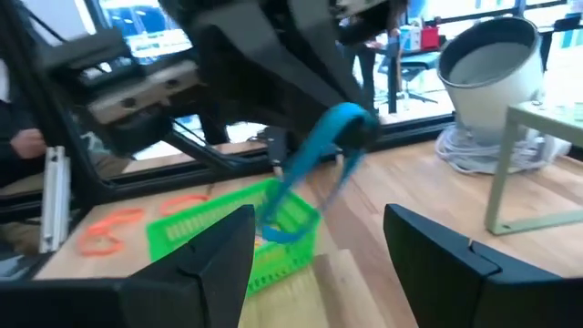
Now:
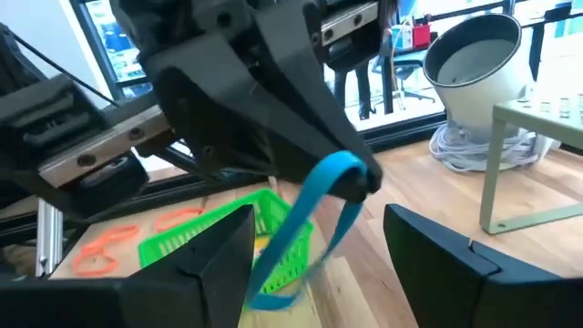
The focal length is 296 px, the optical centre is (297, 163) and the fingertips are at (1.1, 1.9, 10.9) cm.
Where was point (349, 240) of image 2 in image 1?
[354, 233]
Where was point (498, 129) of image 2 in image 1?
[511, 130]
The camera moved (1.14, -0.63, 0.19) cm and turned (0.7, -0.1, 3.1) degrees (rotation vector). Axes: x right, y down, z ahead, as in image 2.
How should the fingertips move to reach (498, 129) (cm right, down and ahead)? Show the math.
In image 1: (511, 130)
Lens distortion: small
With the camera's turn undone = (511, 130) rotated by (-0.7, 0.1, -3.1) degrees = (509, 122)
Disparity in x = 509 − 498 = 11 px
Pixels from centre = 509 − 297 = 212 px
Depth = (focal length × move right − pixels from centre × move ahead) ÷ disparity = (296 × 1.14 − 212 × 0.19) ÷ 11 = (337.44 − 40.28) ÷ 11 = 297.16 ÷ 11 = 27.0 cm
Right of the camera ≈ 18.6 cm
Down from the camera ≈ -3.1 cm
Offset = (right, down, depth) − fingertips = (18.6, -3.1, 27.0) − (1.1, 1.9, 10.9) = (17.5, -5.0, 16.1) cm
Between the fingers? no
